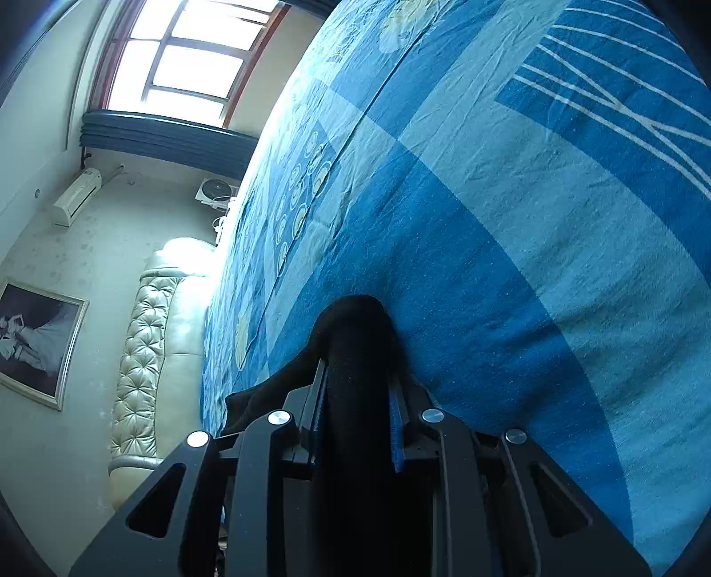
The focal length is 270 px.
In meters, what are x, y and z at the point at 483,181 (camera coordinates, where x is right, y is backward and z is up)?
(0.041, -0.079, 0.039)

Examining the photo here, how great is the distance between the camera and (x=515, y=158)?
0.068 m

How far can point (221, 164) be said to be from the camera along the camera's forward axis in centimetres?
246.6

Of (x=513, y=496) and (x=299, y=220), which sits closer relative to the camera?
(x=513, y=496)

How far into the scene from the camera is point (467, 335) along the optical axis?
78mm

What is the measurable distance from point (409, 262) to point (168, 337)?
1642mm

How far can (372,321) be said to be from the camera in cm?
11.0

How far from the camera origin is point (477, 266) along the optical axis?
0.079 m

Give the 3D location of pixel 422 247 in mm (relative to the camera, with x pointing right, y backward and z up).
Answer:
(24, -101, 19)

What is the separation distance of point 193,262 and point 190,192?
1.458 metres

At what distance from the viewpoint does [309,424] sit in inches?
2.93

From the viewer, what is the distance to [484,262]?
77 millimetres

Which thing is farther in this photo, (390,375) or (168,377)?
(168,377)

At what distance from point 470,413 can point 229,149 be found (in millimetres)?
3165

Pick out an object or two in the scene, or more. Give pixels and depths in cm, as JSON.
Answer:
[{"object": "bedsheet", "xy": [510, 221], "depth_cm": 7.0}]

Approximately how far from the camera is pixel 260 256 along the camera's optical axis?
0.376 metres

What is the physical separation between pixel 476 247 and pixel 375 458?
0.075 m

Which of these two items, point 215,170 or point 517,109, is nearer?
point 517,109
